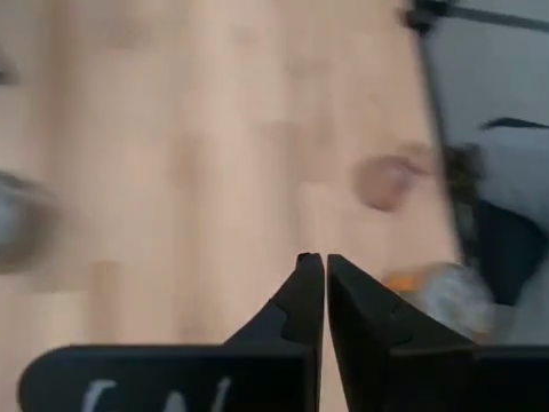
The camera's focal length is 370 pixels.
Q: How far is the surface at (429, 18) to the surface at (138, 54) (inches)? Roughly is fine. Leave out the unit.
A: 16
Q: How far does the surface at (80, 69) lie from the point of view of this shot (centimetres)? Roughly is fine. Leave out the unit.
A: 42
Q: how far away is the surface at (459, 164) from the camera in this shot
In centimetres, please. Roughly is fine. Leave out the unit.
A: 45
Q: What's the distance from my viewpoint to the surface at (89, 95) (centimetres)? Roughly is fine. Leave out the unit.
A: 41
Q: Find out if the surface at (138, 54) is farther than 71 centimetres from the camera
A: nope
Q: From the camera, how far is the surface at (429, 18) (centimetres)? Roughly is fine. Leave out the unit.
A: 54
